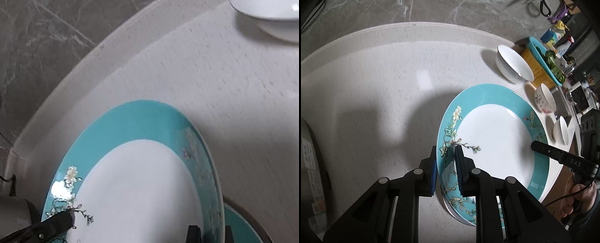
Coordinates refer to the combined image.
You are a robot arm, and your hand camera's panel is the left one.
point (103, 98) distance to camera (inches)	16.9
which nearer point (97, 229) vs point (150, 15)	point (97, 229)
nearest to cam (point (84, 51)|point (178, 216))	point (178, 216)
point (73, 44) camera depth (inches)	16.3
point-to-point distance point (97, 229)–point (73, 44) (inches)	13.5
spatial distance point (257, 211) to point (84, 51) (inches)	16.0
